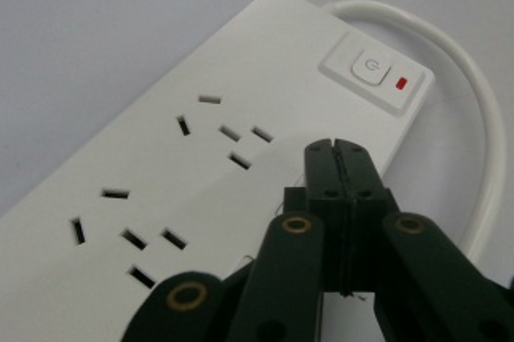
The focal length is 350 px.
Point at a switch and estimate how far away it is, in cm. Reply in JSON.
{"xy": [371, 66], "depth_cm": 13.9}
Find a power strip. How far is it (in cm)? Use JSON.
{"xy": [157, 206], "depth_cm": 10.4}
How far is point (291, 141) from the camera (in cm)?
12.1
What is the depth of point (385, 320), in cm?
7.3
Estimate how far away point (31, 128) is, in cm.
13.6
